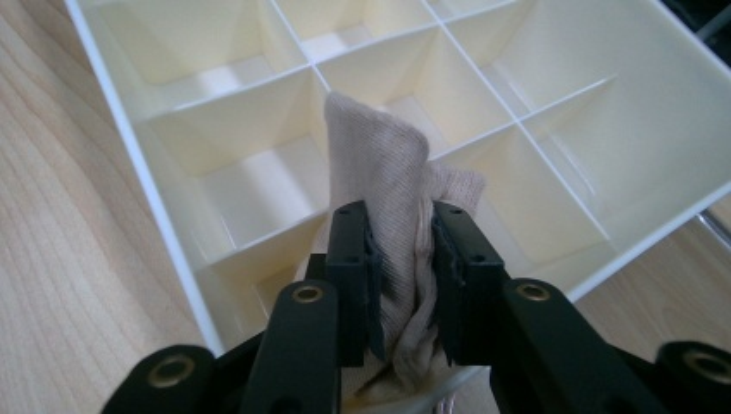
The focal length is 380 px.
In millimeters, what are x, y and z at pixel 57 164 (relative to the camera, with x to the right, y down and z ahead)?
(-139, -19, 168)

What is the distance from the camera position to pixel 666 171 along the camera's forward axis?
0.162 meters

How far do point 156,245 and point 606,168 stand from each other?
217 mm

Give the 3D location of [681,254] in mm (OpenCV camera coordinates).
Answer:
(167, 25, 196)

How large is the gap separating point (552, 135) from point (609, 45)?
52mm

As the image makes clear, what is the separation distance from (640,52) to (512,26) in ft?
0.204

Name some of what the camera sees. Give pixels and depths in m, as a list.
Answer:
- folded beige cloth [376,159]: 0.093 m

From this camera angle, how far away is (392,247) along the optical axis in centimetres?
9.0

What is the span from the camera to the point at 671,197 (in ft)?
0.497

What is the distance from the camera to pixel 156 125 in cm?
13.0

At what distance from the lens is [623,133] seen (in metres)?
0.175

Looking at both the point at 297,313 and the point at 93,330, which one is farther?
the point at 93,330

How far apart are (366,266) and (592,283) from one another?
0.062m

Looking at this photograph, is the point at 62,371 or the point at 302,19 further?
the point at 302,19

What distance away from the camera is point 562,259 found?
0.155 metres

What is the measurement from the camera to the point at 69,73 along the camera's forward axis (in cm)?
18.6

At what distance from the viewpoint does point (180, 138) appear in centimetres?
14.3

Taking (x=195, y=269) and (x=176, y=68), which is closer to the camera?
(x=195, y=269)
